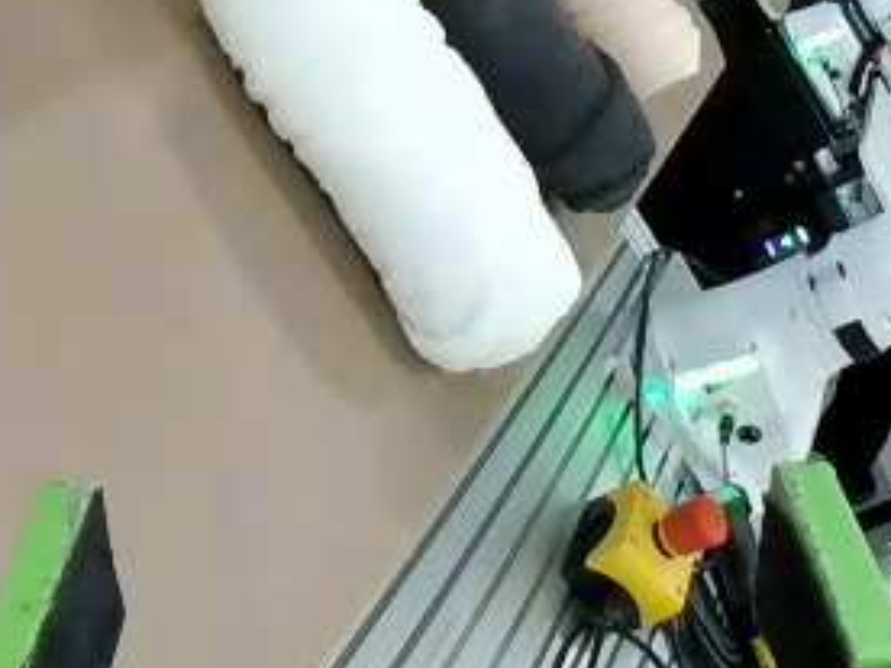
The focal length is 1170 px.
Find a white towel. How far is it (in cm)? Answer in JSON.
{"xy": [327, 33], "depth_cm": 47.9}
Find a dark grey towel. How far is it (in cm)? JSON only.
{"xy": [563, 98], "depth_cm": 63.6}
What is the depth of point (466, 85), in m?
0.51
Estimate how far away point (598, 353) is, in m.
0.97
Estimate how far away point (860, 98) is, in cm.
221.9
